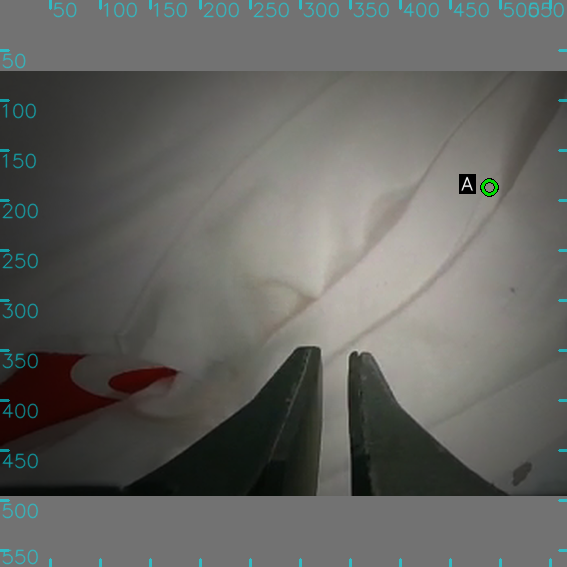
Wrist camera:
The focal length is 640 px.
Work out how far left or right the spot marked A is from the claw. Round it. 4 cm to the right
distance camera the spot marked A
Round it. 19 cm
